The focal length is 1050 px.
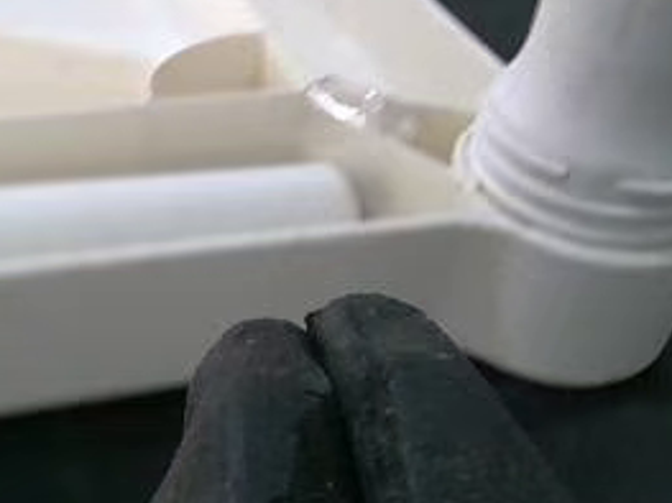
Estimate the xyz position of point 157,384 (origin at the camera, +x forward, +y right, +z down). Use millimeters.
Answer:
(192, -34, 25)

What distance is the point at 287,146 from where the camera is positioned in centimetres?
22.4

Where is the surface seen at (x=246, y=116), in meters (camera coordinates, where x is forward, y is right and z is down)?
(0.218, -0.019, -0.028)

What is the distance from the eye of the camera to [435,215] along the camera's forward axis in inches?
7.91

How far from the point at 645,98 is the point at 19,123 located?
0.117m

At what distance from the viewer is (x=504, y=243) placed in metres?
0.205

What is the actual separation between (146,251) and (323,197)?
0.045m

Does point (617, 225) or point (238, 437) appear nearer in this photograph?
point (238, 437)

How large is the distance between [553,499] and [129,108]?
0.513 feet

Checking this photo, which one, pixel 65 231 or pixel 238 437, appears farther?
pixel 65 231

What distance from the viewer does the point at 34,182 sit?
202mm

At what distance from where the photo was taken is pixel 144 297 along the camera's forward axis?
18.0cm

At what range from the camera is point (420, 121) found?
0.220 meters

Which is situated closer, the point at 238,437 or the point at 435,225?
the point at 238,437

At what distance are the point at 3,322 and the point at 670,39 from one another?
0.123 metres

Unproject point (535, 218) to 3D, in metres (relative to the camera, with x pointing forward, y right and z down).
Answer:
(0.203, 0.037, -0.006)

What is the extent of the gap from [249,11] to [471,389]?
193 millimetres

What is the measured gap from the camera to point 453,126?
0.223m

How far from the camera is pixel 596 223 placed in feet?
0.656

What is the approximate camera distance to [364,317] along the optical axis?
88 mm
